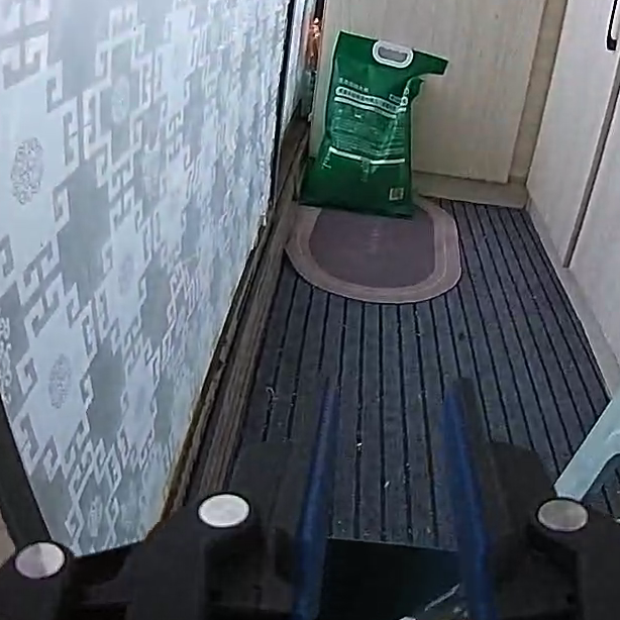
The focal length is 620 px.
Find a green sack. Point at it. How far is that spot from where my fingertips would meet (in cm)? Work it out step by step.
Where the fingertips would meet: pixel (388, 399), depth ≈ 13.1 cm
Green sack: pixel (364, 155), depth ≈ 144.1 cm
Ahead = object depth - fingertip depth = 144.1 - 13.1 = 131.0 cm
Right of the fingertips ≈ -5.8 cm
Down from the fingertips ≈ -22.8 cm
Distance = √(ahead² + right² + down²) = √(131.0² + (-5.8)² + (-22.8)²) = 133.1 cm
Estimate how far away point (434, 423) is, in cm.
89.0
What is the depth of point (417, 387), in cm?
96.0
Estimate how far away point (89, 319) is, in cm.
32.0
